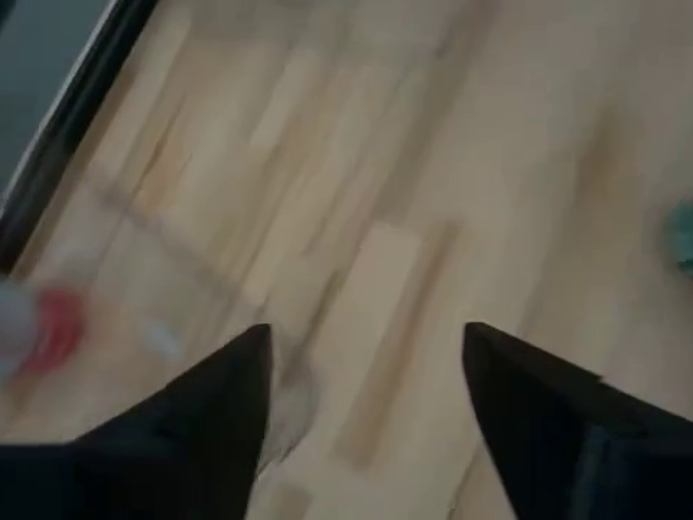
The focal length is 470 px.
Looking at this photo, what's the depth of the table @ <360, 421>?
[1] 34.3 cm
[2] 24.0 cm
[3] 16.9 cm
1
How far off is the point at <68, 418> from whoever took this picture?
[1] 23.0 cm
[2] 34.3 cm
2
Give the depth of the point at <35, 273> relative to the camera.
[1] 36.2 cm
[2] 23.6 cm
1
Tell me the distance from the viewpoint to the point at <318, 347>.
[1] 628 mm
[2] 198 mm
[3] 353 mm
3
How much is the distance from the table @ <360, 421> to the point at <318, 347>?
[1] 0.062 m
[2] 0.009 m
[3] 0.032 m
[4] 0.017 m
1
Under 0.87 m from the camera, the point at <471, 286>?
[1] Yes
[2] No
1
